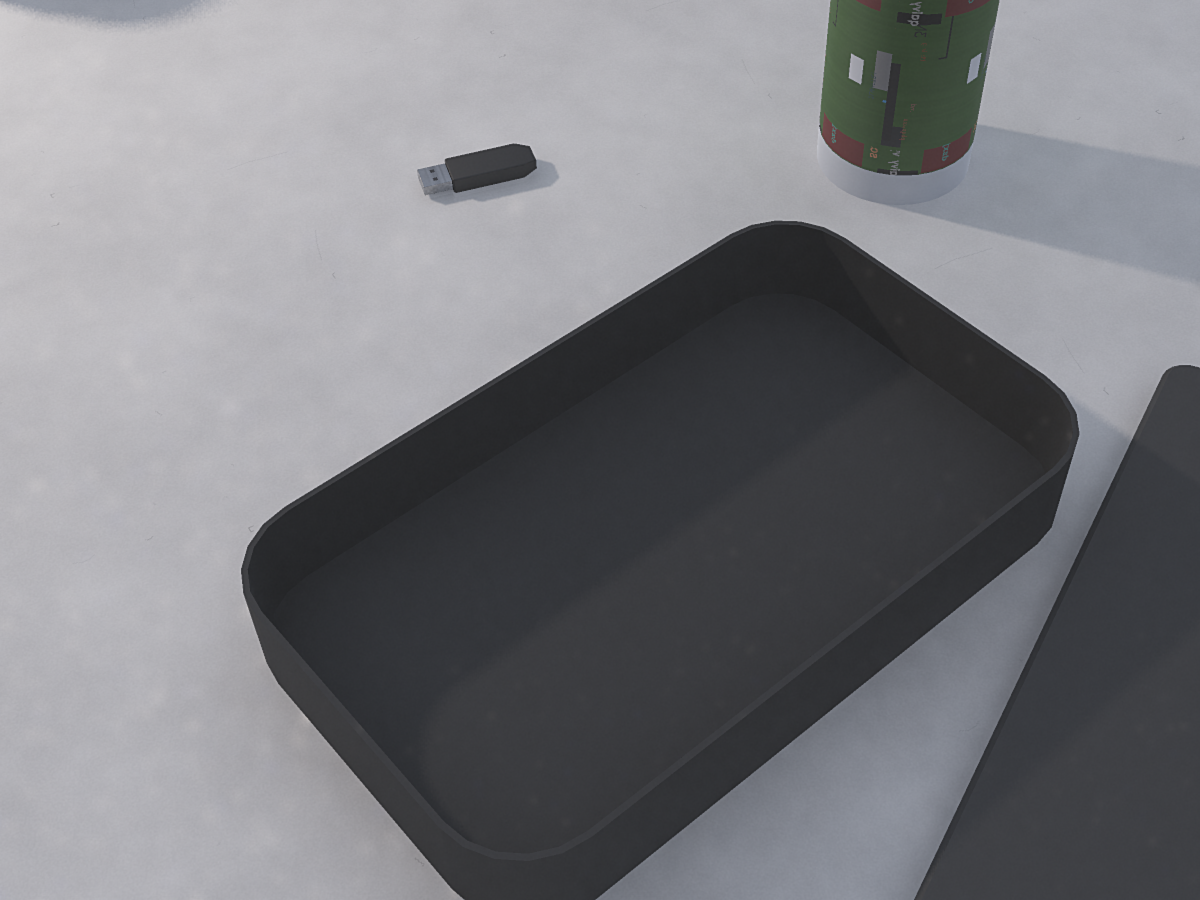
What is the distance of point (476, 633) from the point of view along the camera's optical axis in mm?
506

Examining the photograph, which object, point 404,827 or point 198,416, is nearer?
point 404,827

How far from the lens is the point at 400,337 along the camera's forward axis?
0.598 m

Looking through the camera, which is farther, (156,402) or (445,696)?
(156,402)

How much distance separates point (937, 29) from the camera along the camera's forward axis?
1.892 ft

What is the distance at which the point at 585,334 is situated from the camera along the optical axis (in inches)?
21.55

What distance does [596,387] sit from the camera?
0.571 metres

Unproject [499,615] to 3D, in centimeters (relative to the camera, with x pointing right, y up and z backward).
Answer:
(-3.2, -5.3, -51.0)

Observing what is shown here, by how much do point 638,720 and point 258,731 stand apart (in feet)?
0.380

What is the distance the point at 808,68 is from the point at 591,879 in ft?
1.301

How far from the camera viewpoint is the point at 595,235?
632 millimetres

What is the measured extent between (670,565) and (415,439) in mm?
92

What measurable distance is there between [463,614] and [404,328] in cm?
13.6

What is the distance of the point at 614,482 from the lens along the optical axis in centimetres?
54.5

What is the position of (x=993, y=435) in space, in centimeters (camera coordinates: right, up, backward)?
(13.6, 0.5, -55.4)

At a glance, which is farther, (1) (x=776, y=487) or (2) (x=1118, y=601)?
(1) (x=776, y=487)

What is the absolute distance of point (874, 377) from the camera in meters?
0.573

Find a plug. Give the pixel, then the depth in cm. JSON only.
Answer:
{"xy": [478, 169], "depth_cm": 64.9}
